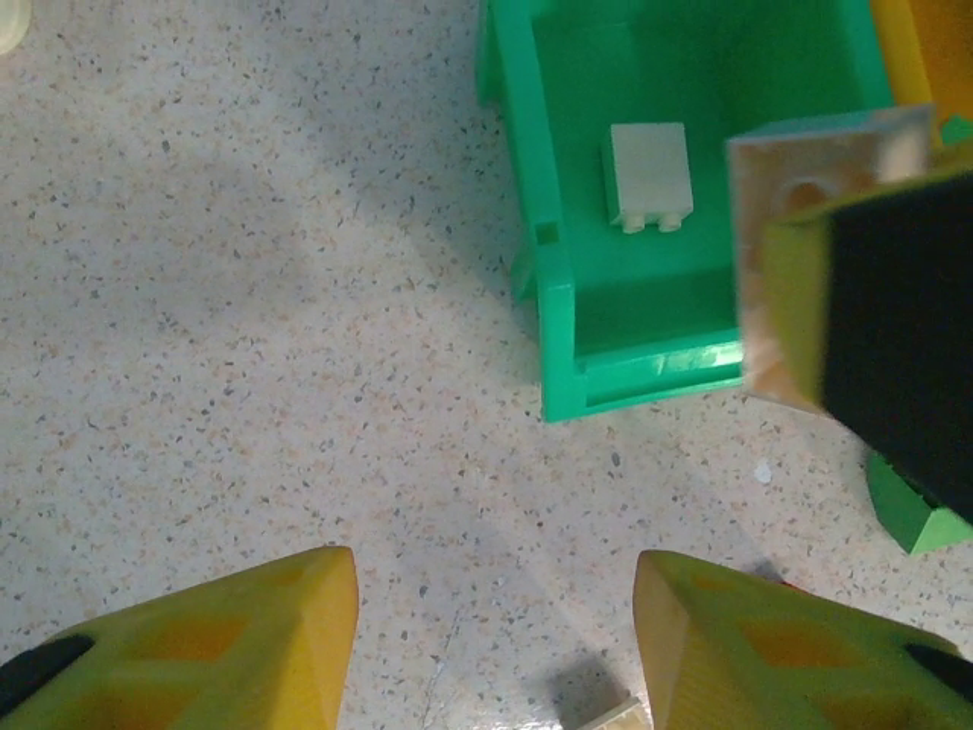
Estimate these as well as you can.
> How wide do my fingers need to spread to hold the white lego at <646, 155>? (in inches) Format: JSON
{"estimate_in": 1.3}
